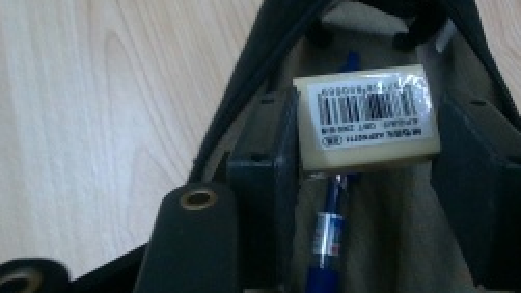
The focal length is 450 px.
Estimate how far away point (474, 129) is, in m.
0.083
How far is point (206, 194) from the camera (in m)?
0.071
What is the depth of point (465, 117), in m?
0.087
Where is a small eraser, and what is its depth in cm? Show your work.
Position in the image: (368, 123)
Edges: (361, 70), (372, 167)
Apparent size = sqrt((372 - 361)^2 + (167 - 70)^2) = 98 px
True size ≈ 2.3 cm
Distance = focal length * true size / apparent size = 450 * 2.3 / 98 = 10.6 cm
